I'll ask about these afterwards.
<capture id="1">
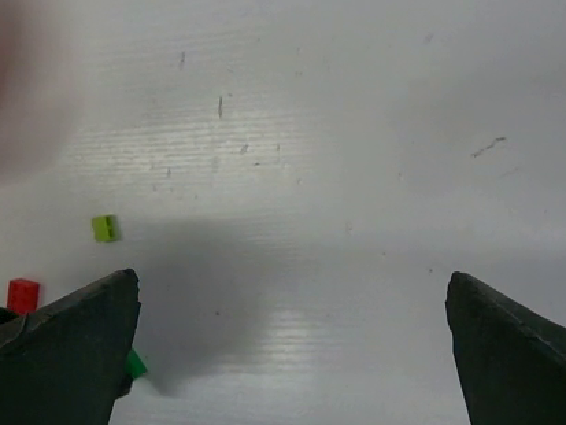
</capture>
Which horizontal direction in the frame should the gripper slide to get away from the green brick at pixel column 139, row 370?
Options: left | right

right

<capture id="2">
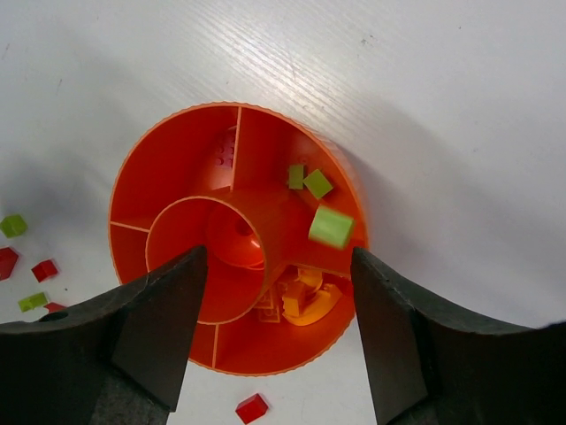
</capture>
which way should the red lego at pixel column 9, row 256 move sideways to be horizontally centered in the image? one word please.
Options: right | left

right

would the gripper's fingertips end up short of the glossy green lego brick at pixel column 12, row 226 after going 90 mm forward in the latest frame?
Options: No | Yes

Yes

